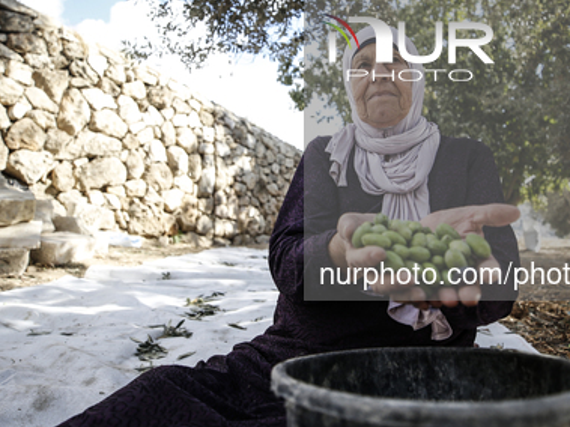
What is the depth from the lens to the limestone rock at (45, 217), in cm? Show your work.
Edges: (42, 198), (44, 232)
Real size across the line of sight ≈ 37.6 cm
Apparent size = sqrt((44 - 42)^2 + (232 - 198)^2) = 34 px
Focal length ≈ 510 px
Distance from the camera = focal length * real size / apparent size = 510 * 37.6 / 34 = 564.0 cm
